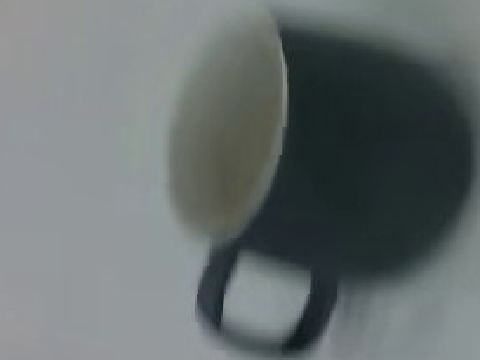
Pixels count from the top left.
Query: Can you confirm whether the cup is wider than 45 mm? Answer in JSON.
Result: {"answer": true}
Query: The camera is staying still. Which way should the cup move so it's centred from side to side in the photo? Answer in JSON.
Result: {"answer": "left"}
